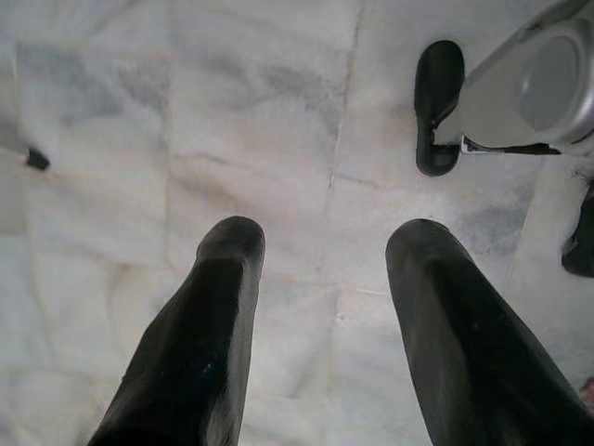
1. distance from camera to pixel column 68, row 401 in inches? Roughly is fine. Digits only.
31
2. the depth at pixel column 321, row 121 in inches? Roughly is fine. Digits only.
23
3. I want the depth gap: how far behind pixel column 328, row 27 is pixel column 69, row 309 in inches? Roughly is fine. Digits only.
7
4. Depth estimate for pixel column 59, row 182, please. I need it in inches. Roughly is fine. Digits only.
25
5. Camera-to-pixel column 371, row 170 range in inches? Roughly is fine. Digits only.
23
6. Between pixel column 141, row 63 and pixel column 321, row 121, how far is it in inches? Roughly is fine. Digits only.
12
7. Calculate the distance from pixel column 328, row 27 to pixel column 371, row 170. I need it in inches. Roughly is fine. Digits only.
9
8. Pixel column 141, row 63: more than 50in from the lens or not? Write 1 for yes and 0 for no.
0
